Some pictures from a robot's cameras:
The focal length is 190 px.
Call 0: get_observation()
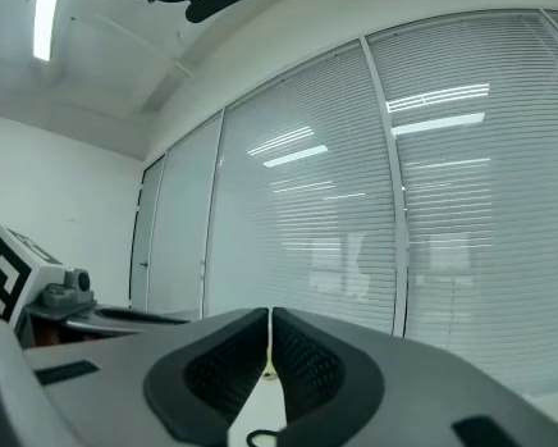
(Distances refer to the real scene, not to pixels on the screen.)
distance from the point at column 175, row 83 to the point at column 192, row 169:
201 centimeters
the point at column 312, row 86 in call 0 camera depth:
92 centimeters
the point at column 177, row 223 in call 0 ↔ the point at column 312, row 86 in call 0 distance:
145 centimeters
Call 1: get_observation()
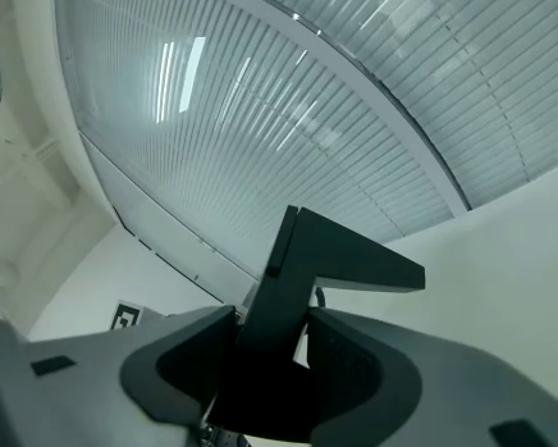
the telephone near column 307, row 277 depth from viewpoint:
10 centimeters
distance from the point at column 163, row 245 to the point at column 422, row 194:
219 centimeters
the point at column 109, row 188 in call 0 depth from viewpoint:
225 centimeters
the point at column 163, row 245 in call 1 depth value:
188 centimeters
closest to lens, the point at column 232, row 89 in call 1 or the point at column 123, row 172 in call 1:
the point at column 232, row 89 in call 1
